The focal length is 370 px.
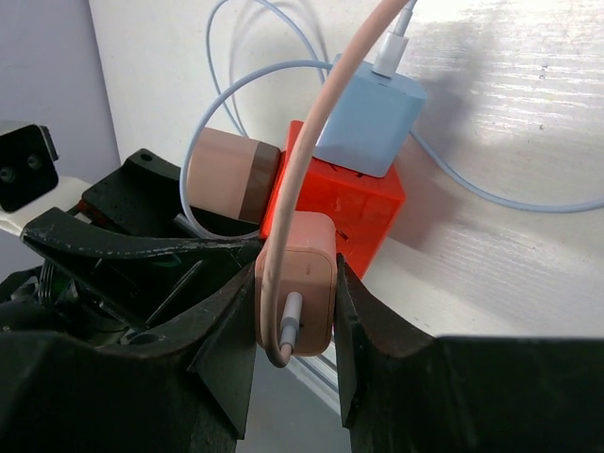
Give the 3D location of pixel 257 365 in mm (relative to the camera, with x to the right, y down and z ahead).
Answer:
(-62, 166, 435)

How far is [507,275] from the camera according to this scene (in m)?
0.181

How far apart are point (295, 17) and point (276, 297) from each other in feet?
0.662

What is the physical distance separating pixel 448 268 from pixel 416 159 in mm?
63

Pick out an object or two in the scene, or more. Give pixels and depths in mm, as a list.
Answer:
- pink plug [294, 269]: 127 mm

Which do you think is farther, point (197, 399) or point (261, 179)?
point (261, 179)

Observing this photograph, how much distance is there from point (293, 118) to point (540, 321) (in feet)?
0.646

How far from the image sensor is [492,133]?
0.169 metres

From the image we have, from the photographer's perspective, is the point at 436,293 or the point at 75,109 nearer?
the point at 436,293

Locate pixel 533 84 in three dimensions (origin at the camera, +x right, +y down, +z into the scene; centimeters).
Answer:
(9.2, -5.8, 15.1)

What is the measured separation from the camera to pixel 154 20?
39.9 centimetres

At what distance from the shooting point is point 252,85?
297 millimetres

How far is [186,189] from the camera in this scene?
8.04 inches

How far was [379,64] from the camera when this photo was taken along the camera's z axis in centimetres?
15.2

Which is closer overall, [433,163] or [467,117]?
[467,117]

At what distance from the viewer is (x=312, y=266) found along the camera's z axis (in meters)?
0.127

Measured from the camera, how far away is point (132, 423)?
5.1 cm

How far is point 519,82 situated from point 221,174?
0.147 metres
